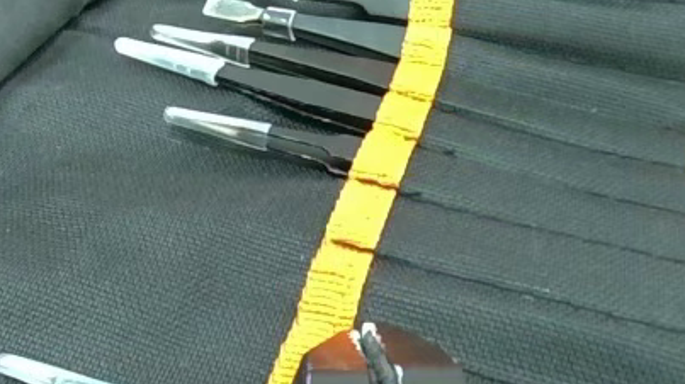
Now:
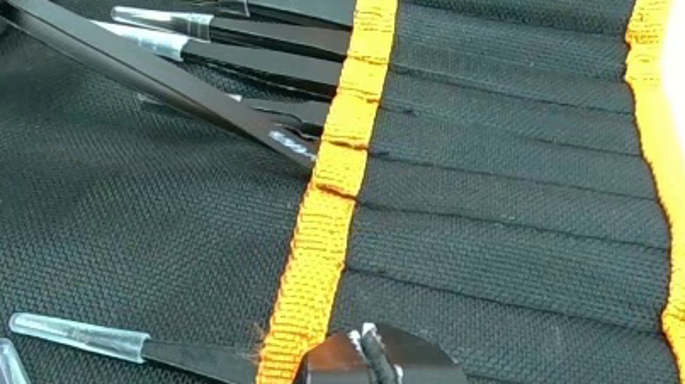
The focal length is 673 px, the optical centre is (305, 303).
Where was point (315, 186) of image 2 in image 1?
[332, 237]
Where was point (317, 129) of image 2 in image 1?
[345, 165]
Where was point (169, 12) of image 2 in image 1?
[209, 33]
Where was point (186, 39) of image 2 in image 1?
[223, 63]
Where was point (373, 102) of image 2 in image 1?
[410, 140]
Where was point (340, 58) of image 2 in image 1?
[382, 91]
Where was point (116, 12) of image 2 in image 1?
[156, 31]
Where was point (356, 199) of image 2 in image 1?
[375, 255]
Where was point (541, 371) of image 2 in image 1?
out of view
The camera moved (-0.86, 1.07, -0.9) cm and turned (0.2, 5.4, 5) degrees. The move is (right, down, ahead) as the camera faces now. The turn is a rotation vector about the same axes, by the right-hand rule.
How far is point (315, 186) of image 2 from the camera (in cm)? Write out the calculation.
Same point in image 1: (332, 237)
Lens distortion: small
Corrected for the turn = (332, 237) rotated by (-0.2, -5.4, -5) degrees = (263, 240)
Parallax in y = 240 - 186 = 54 px
Pixels from centre = 240 - 303 = -63 px
Depth = (focal length * move down - pixels from centre * move ahead) / parallax = (673 * 1.07 - (-63) * (-0.9)) / 54 = (720.11 - 56.7) / 54 = 663.41 / 54 = 12.3 cm
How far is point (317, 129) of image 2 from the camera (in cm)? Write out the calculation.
Same point in image 1: (345, 165)
Lens distortion: small
Corrected for the turn = (345, 165) rotated by (-0.2, -5.4, -5) degrees = (270, 167)
Parallax in x = 270 - 317 = -47 px
Pixels from centre = 270 - 305 = -35 px
Depth = (focal length * move right - pixels from centre * move ahead) / parallax = (673 * (-0.86) - (-35) * (-0.9)) / (-47) = (-578.78 - 31.5) / (-47) = -610.28 / (-47) = 13.0 cm
